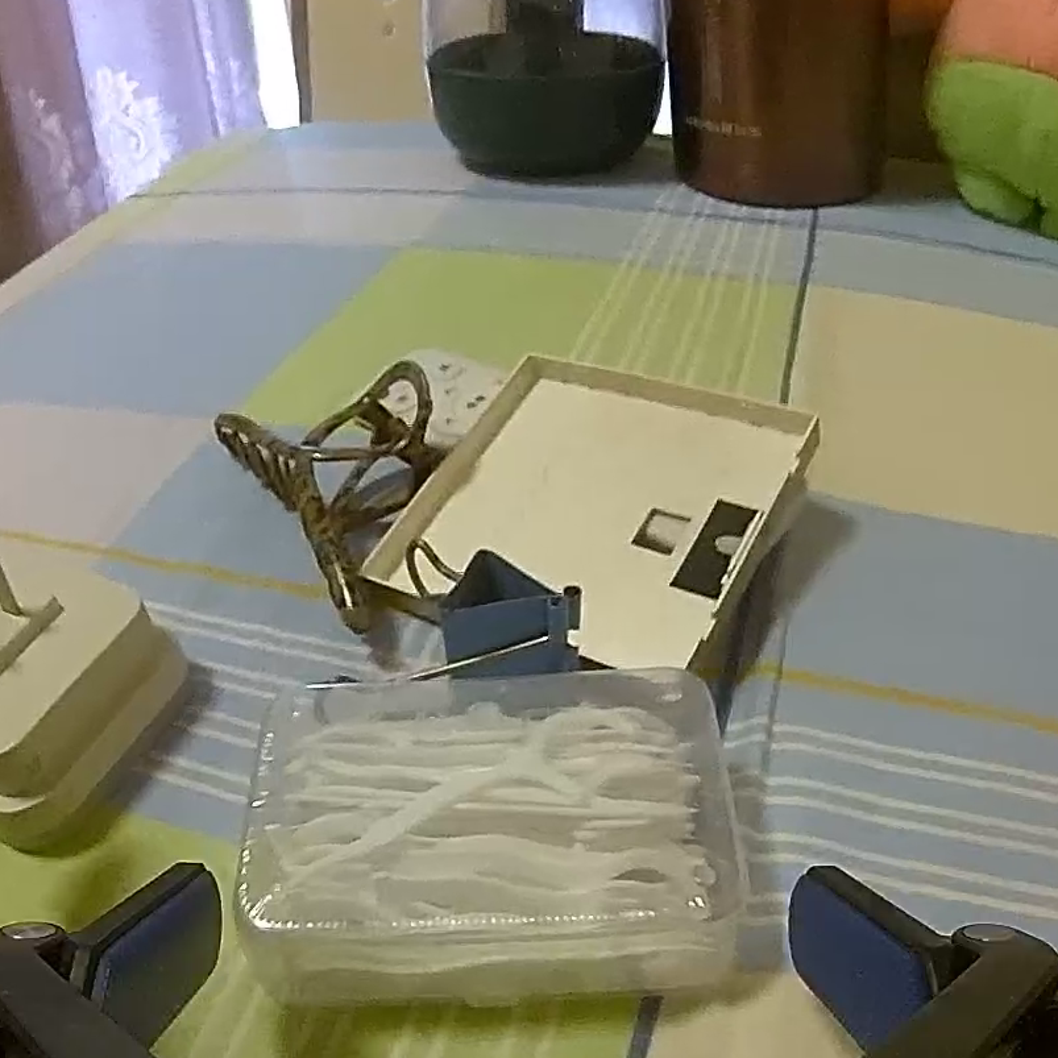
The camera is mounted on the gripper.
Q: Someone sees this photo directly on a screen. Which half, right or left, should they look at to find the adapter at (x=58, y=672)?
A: left
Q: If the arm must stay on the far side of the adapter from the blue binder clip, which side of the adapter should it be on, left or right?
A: left
